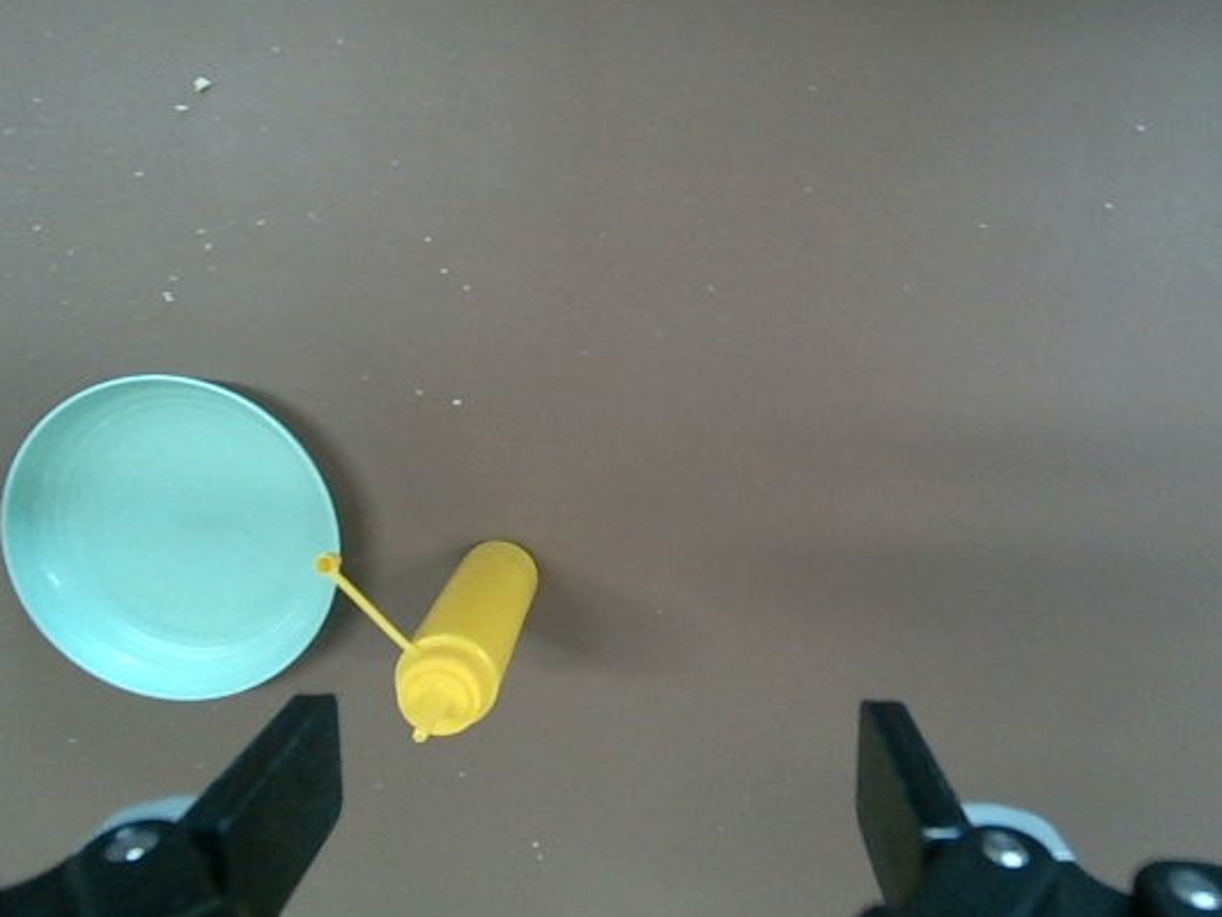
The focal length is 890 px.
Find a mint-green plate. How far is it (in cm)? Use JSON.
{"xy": [168, 520], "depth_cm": 53.4}
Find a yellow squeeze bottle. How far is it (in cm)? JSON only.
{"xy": [455, 658], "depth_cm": 40.8}
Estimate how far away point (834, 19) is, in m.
0.49
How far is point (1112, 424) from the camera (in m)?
0.53
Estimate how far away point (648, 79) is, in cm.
49.5
